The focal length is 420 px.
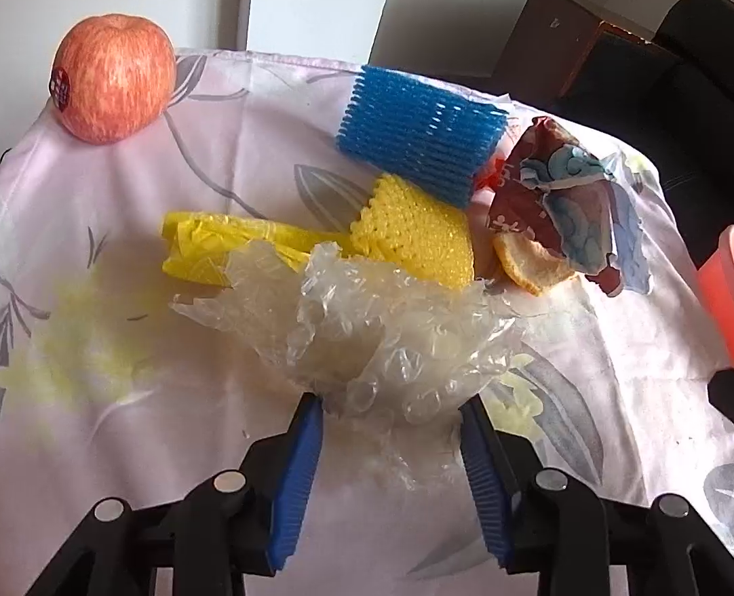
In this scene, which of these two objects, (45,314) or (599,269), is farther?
(599,269)

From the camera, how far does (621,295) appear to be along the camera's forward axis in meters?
0.234

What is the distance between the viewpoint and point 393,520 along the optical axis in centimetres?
13.9

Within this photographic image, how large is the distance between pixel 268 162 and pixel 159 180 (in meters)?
0.062

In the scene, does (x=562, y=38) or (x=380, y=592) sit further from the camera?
(x=562, y=38)

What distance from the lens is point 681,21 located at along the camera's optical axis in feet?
2.316

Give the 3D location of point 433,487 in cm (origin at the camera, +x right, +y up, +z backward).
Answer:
(2.5, -7.4, -14.9)

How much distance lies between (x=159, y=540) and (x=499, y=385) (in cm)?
15.4

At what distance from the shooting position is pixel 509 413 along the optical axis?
0.173m

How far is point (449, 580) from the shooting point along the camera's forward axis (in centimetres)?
12.9

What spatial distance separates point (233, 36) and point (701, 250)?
0.978 m

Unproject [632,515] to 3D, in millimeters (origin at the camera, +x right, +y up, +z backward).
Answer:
(53, -45, -64)

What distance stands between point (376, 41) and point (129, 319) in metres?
1.110

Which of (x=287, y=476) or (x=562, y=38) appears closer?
(x=287, y=476)

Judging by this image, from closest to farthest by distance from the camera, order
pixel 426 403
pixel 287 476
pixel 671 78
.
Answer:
pixel 287 476
pixel 426 403
pixel 671 78

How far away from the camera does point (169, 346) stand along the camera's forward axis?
15.6cm

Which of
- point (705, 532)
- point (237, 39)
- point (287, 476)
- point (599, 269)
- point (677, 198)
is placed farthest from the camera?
point (237, 39)

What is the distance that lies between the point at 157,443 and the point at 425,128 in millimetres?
192

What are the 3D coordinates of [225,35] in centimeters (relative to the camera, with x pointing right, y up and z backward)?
(-29.8, 53.5, -70.1)

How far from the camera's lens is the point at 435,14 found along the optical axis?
0.974 meters

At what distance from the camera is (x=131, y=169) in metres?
0.200

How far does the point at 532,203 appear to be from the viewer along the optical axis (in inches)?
8.07

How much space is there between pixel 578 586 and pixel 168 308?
17.0cm
